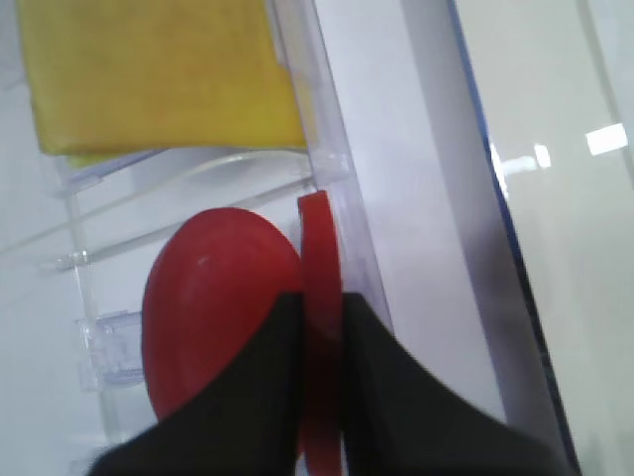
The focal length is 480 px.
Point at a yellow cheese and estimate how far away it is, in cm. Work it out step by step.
Pixel: (150, 69)
Edge pixels: (28, 84), (284, 67)
Size in pixels = √((284 − 28)² + (84 − 67)²) = 257 px
Physical size ≈ 8.0 cm
Depth = focal length × physical size / size in pixels = 480 × 8.0 / 257 = 14.9 cm
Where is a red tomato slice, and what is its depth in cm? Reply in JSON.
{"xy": [319, 239], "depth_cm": 10.8}
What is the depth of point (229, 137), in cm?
16.3
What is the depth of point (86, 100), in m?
0.142
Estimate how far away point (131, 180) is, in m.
0.252
